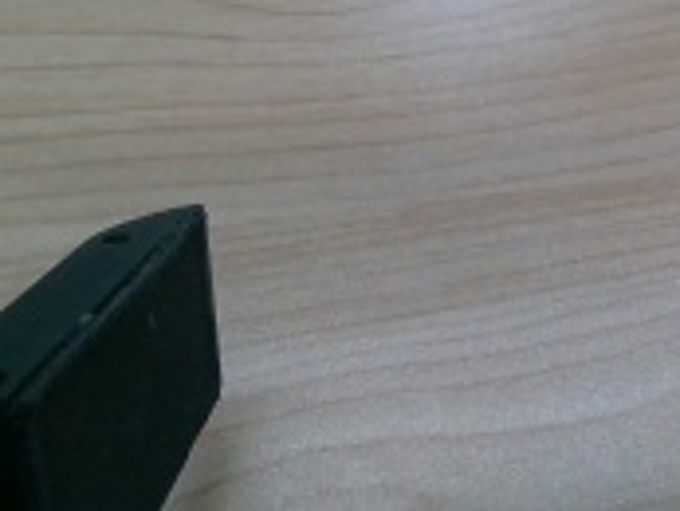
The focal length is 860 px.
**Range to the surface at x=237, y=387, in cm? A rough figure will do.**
Estimated at 12 cm.

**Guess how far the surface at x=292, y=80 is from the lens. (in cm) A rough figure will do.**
It's about 15 cm away.

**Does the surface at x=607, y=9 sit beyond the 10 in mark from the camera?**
No.

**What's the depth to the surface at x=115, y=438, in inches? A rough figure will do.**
Around 3 in.

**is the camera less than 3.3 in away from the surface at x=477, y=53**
No.

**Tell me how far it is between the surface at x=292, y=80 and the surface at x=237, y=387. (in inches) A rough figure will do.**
Just about 2 in.

